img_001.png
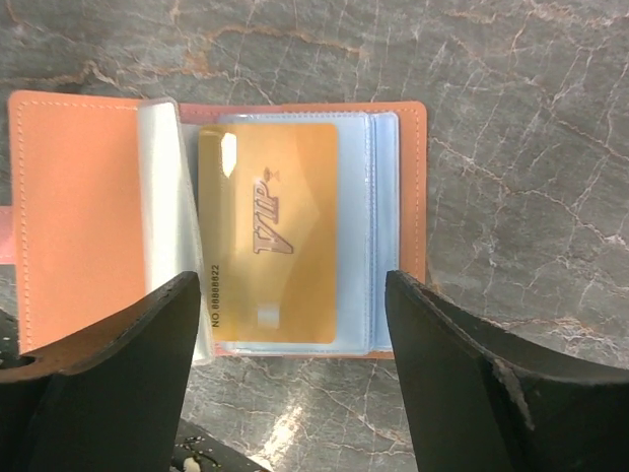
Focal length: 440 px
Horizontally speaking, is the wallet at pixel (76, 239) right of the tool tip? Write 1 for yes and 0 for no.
0

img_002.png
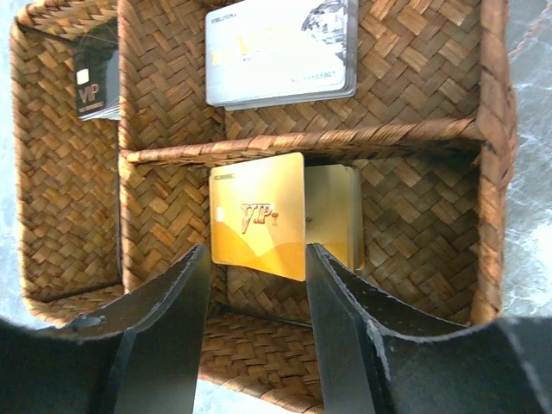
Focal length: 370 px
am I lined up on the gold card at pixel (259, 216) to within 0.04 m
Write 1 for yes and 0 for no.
1

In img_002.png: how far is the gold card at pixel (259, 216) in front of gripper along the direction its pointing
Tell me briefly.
0.036 m in the pointing direction.

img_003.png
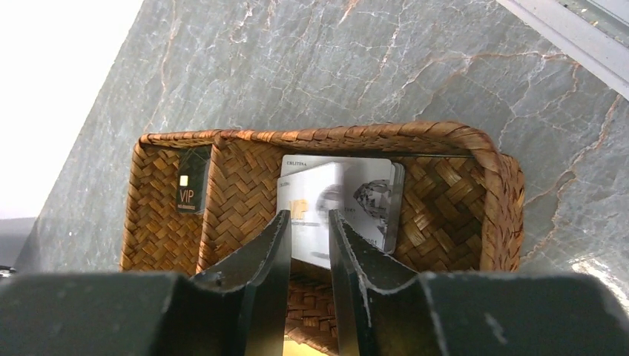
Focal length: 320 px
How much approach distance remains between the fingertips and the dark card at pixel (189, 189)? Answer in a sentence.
The dark card at pixel (189, 189) is 0.076 m ahead.

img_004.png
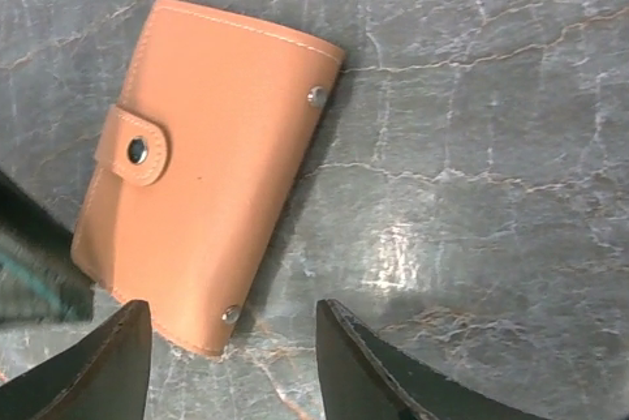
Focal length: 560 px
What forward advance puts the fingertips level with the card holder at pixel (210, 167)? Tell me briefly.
Something like 0.051 m.

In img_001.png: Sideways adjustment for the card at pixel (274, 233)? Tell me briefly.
Approximately 0.007 m to the left.

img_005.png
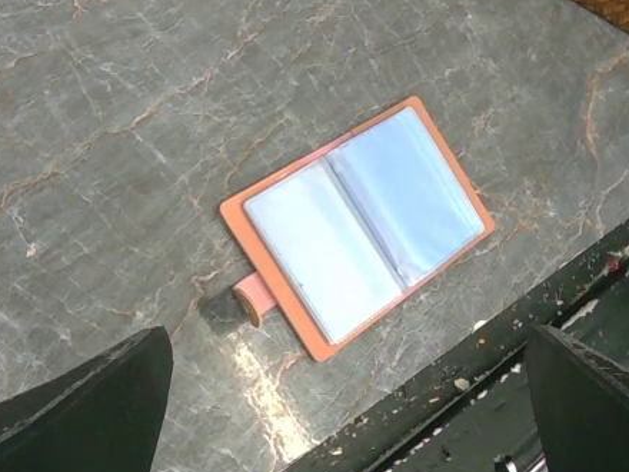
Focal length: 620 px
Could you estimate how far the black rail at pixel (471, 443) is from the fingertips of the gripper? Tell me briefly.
Estimated at 0.264 m.

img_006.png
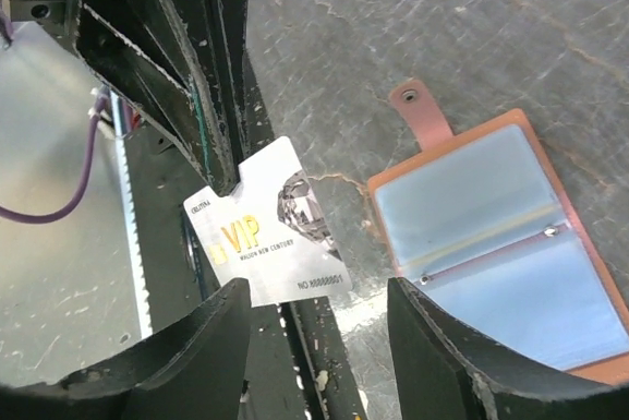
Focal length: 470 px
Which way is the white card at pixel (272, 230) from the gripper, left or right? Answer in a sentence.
I'd say left.

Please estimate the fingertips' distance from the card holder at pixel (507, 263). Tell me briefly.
0.147 m in a straight line.

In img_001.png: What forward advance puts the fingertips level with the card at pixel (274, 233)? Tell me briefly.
About 0.021 m, forward only.

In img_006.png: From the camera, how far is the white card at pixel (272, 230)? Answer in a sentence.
It's roughly 0.167 m from the lens.

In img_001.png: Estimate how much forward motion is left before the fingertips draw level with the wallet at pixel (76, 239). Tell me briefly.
0.018 m or so.

